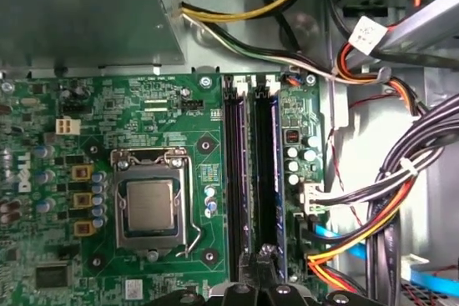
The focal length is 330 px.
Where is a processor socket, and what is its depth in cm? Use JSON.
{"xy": [149, 208], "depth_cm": 21.7}
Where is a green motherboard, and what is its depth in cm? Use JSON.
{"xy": [53, 115], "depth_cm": 22.1}
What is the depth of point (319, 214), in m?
0.23
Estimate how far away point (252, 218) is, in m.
0.22
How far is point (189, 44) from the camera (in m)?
0.24
